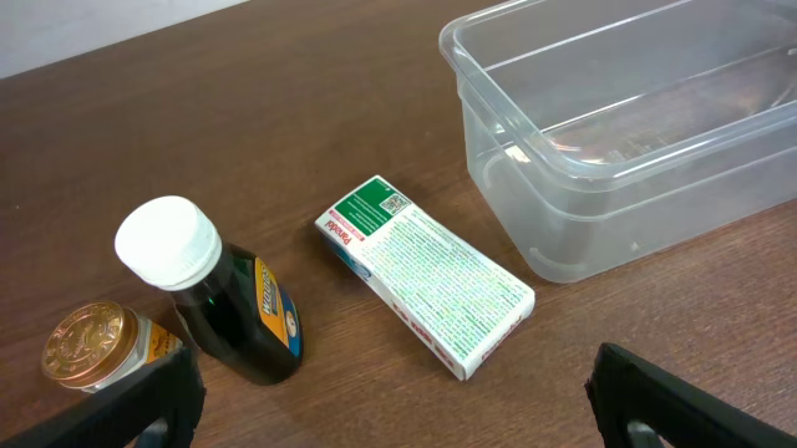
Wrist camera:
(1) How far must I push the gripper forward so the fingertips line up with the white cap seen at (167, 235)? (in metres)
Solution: Roughly 0.051 m.
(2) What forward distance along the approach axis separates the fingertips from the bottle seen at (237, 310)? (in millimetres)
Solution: Approximately 61 mm.
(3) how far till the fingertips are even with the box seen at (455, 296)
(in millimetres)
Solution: Around 93 mm forward.
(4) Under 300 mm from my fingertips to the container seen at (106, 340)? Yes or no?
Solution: yes
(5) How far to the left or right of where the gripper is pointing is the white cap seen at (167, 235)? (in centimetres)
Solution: Should be 7.9 cm left.
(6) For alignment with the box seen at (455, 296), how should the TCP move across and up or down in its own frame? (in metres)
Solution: Go 0.027 m right and 0.047 m down.
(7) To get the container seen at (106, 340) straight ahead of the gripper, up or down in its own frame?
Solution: It's down in the gripper's frame.
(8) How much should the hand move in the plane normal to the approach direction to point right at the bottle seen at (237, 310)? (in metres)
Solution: Move 0.066 m left and 0.031 m down.
